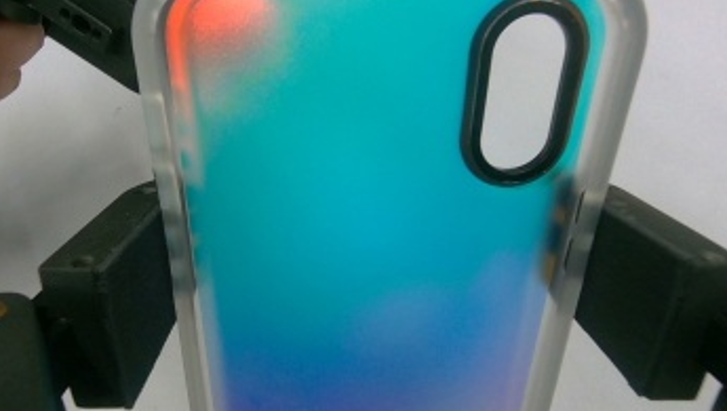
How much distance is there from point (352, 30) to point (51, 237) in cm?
28.7

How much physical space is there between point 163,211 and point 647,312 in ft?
0.285

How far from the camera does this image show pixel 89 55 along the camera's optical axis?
12.9cm

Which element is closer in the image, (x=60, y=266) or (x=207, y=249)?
(x=60, y=266)

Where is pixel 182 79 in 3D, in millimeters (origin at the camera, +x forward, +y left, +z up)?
(78, 31, 22)

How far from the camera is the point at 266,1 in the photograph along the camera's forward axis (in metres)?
0.075

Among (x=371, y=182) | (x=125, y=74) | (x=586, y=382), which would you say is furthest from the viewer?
(x=586, y=382)

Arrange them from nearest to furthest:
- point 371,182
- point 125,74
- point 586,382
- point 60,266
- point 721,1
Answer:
point 60,266 → point 371,182 → point 125,74 → point 586,382 → point 721,1

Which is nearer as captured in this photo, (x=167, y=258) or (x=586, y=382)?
(x=167, y=258)

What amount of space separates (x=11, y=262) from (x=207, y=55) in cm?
28.7

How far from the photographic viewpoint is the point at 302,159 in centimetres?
8.4

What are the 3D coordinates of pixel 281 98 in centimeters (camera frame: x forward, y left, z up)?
(8.0, 1.5, 1.9)

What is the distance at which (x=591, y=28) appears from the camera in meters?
0.079

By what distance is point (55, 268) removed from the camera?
65 millimetres

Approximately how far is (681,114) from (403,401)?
0.206 m

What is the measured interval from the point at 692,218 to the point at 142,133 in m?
0.315

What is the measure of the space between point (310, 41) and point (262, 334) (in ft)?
0.197

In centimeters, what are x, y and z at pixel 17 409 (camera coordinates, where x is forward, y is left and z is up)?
(4.8, 3.9, -2.3)

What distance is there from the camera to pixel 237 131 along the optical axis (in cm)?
8.2

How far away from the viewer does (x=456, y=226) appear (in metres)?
0.090

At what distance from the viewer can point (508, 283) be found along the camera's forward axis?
0.313ft

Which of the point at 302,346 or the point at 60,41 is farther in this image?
the point at 60,41

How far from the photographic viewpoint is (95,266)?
0.066 metres
